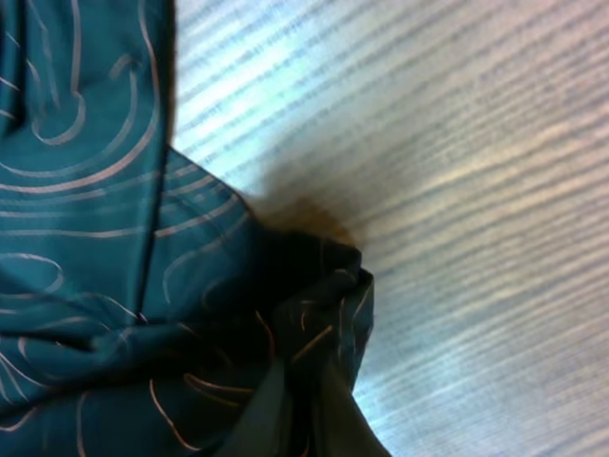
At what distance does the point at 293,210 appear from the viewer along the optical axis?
198mm

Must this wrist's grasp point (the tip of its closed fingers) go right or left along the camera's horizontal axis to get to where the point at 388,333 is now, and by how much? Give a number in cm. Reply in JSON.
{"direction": "right", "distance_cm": 4.4}

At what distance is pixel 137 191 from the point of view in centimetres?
18.9

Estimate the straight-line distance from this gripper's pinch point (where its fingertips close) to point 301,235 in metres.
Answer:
0.110

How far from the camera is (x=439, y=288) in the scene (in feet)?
0.677

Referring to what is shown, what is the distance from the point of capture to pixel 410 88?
185mm

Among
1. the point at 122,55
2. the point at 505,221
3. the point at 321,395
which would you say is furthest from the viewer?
the point at 505,221

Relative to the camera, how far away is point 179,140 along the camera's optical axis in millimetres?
191

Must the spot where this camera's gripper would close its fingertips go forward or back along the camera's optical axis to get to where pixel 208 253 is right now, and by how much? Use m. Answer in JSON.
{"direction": "forward", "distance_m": 0.105}

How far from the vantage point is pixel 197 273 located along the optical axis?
0.660 ft

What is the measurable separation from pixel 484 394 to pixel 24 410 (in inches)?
9.56

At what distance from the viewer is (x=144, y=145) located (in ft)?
0.602

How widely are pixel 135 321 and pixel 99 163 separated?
80 mm

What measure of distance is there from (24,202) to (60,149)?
0.030 metres

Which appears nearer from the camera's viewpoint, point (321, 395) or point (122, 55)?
point (321, 395)

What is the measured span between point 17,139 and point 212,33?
0.097 metres

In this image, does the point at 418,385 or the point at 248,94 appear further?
the point at 418,385

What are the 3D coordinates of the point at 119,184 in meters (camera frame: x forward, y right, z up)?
(0.187, -0.084, 0.020)

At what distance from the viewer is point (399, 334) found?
212mm

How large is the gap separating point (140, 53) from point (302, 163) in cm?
8.5

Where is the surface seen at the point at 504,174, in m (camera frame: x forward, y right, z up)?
(0.194, 0.094, 0.025)

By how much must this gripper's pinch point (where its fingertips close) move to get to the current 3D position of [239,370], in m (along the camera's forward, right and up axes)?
(0.109, -0.031, -0.036)

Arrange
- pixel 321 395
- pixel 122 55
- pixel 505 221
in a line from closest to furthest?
pixel 321 395, pixel 122 55, pixel 505 221

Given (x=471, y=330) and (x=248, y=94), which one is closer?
(x=248, y=94)

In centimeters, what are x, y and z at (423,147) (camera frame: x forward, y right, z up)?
(19.1, 5.5, 3.7)

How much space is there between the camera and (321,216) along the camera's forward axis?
0.198m

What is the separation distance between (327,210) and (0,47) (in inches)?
6.19
